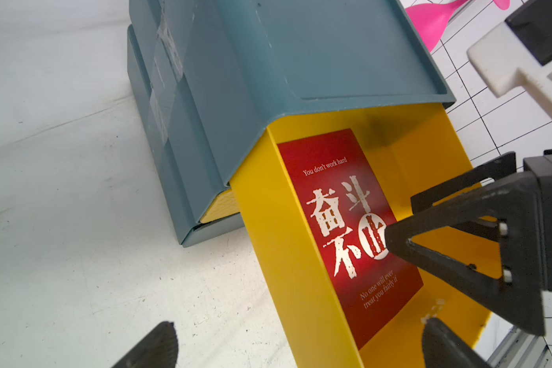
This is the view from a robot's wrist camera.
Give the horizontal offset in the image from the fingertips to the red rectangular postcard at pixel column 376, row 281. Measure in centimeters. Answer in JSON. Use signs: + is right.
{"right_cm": 6.1}
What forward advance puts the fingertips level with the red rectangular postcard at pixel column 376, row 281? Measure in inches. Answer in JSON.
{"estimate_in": 3.2}
